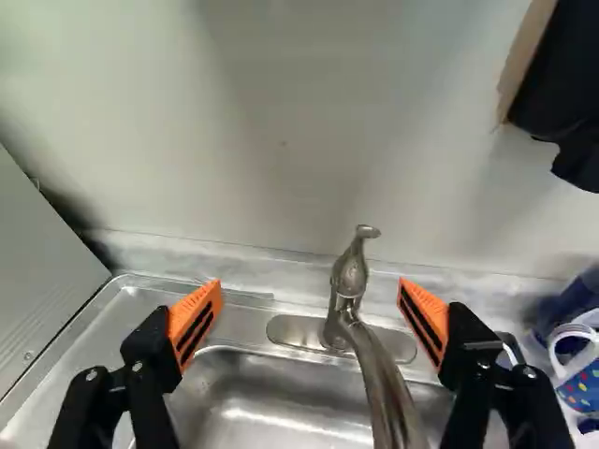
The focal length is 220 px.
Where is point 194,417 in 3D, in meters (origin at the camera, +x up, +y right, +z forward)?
(-0.325, -0.200, 0.389)

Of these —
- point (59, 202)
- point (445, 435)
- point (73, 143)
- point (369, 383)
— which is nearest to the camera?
point (445, 435)

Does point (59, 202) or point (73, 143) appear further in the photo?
point (59, 202)

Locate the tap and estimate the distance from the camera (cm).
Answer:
(379, 373), 18.3 cm

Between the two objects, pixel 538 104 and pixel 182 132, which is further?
pixel 182 132

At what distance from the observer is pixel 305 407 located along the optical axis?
43.2cm

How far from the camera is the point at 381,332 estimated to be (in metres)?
0.38

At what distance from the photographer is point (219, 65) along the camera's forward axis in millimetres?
232

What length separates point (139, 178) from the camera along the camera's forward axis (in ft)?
1.14

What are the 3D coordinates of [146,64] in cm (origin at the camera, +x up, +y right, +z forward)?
(18.9, -17.7, 23.9)

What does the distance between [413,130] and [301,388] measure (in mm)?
444

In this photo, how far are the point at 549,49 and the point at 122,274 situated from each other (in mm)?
691

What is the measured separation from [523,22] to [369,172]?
0.597 feet

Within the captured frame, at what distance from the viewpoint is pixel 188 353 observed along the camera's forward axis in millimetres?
133

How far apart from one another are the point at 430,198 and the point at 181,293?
0.47 metres

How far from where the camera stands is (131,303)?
17.13 inches

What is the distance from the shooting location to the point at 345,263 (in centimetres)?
26.2

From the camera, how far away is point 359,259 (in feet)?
0.84
